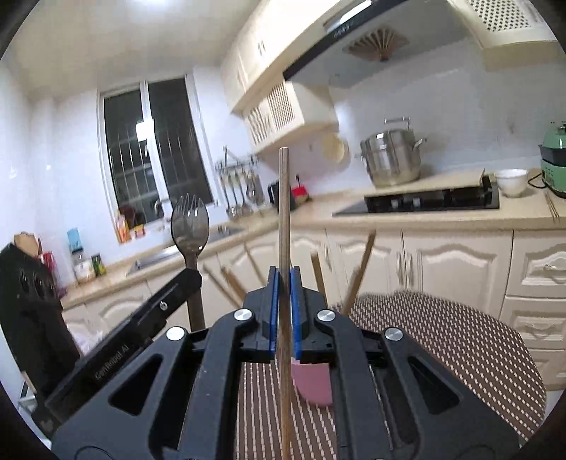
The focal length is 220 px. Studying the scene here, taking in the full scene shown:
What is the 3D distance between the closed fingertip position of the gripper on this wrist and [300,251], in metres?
1.133

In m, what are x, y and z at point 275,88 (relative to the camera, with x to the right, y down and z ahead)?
(-0.062, -0.913, 1.338)

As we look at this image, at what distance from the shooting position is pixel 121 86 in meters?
1.277

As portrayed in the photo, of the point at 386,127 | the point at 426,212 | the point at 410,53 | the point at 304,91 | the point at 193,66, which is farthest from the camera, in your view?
the point at 193,66

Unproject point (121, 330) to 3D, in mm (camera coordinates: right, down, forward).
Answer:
(-75, 51, 69)

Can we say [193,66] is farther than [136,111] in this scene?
Yes

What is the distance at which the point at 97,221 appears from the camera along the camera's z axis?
1.179 metres

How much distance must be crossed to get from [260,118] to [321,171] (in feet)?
2.139

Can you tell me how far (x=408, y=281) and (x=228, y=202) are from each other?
1.453 meters

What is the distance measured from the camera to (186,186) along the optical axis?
167.5 centimetres

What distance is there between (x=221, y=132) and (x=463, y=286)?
1.925 metres

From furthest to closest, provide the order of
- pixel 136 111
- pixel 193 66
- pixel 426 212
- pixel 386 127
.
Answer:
pixel 193 66 → pixel 136 111 → pixel 386 127 → pixel 426 212

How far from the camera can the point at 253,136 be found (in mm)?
1796

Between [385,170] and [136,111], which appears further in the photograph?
[136,111]

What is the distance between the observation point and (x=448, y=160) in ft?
2.863

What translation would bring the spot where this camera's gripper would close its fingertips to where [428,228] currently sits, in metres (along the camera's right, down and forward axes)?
(0.453, -0.005, 0.451)

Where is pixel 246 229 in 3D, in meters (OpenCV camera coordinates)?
(-0.242, 0.066, 1.369)

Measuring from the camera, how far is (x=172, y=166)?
5.275 ft

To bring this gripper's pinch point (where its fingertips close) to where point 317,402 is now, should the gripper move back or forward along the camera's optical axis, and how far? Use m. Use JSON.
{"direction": "forward", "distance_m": 0.090}

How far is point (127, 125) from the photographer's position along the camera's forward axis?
1386mm

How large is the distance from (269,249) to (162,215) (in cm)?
94.2

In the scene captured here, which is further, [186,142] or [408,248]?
[186,142]

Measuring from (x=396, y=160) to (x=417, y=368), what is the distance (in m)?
0.948

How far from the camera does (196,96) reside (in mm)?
1611

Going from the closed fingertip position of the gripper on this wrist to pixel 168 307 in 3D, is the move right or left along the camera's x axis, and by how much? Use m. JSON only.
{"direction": "left", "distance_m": 0.075}

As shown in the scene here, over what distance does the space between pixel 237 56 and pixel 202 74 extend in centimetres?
44.9

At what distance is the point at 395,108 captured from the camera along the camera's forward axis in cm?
102.6
